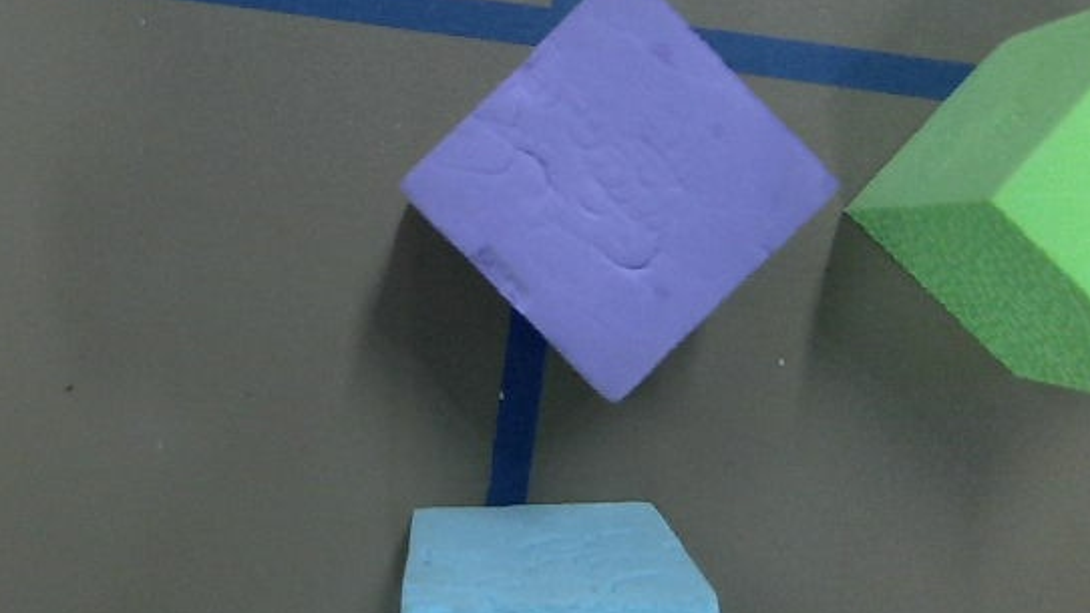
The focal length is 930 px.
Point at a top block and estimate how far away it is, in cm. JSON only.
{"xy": [622, 179], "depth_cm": 17.3}
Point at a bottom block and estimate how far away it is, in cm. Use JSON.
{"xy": [570, 611], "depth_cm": 16.9}
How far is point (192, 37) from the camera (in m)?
0.230
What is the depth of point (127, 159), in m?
0.229
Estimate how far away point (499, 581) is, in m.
0.180
